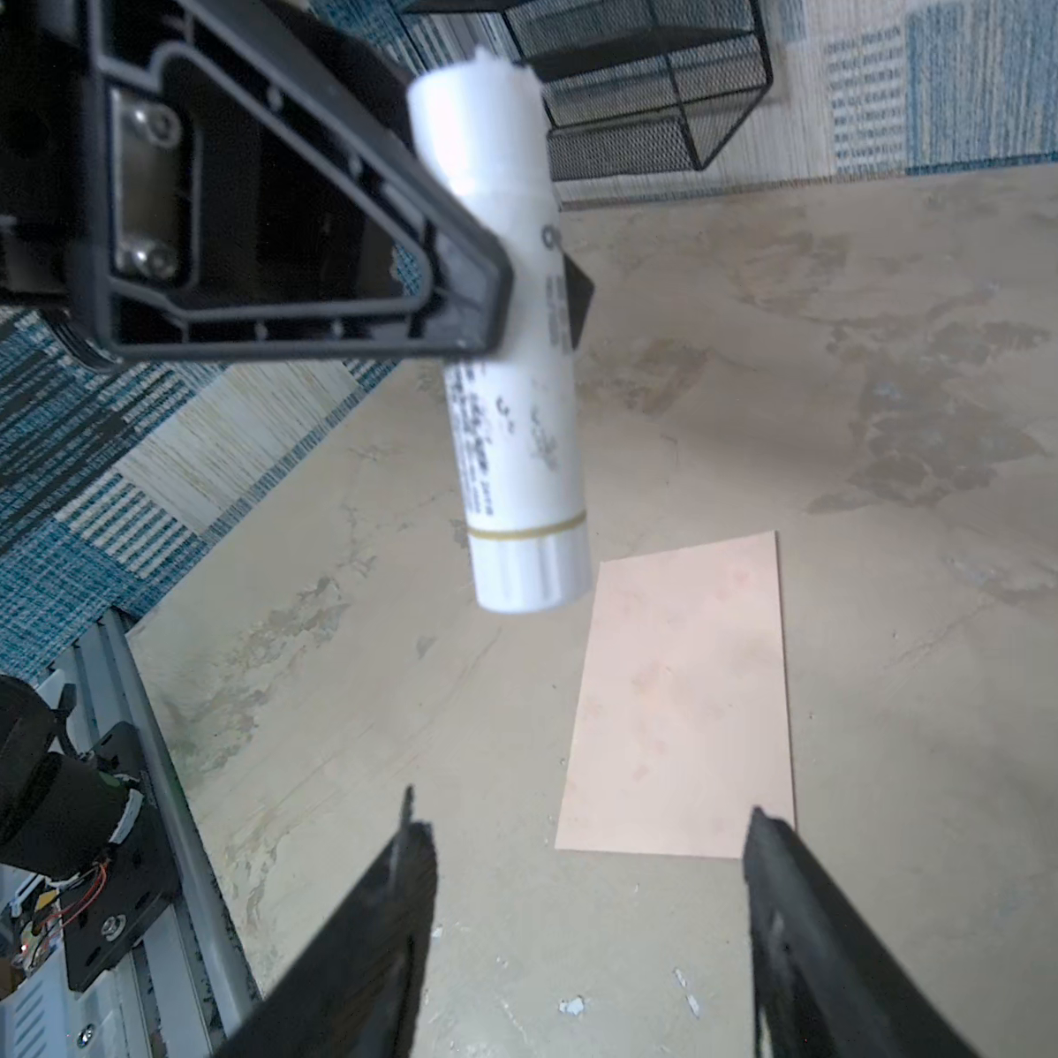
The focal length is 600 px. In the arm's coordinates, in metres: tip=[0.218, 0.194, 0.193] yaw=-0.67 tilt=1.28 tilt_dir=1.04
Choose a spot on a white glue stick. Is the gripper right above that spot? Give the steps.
White glue stick: at (517, 438)
Going straight down, the gripper lands at: (795, 1024)
Gap right in the picture ≈ 0.003 m
Gap up in the picture ≈ 0.056 m
Picture right, in the arm's axes = (cos(yaw), sin(yaw)) = (cos(-0.67), sin(-0.67)) = (0.784, -0.621)
Picture up, in the arm's axes = (-sin(yaw), cos(yaw)) = (0.621, 0.784)
Move = gap right × picture right + gap up × picture up = 0.003 × (0.784, -0.621) + 0.056 × (0.621, 0.784) = (0.037, 0.042) m
Target = tip + move = (0.218, 0.194) + (0.037, 0.042) = (0.255, 0.236) m
Distance to move = √(0.037² + 0.042²) = 0.056 m
Lined up (within 0.02 m)? 0.056 ≥ 0.02, so no
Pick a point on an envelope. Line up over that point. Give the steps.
Envelope: at (680, 697)
Going straight down, the gripper lands at: (795, 1024)
Gap right in the picture ≈ -0.027 m
Gap up in the picture ≈ 0.126 m
Picture right, in the arm's axes = (cos(yaw), sin(yaw)) = (cos(-0.67), sin(-0.67)) = (0.784, -0.621)
Picture up, in the arm's axes = (-sin(yaw), cos(yaw)) = (0.621, 0.784)
Move = gap right × picture right + gap up × picture up = -0.027 × (0.784, -0.621) + 0.126 × (0.621, 0.784) = (0.057, 0.116) m
Target = tip + move = (0.218, 0.194) + (0.057, 0.116) = (0.275, 0.310) m
Distance to move = √(0.057² + 0.116²) = 0.129 m
Lined up before moving (within 0.02 m)? 0.129 ≥ 0.02, so no
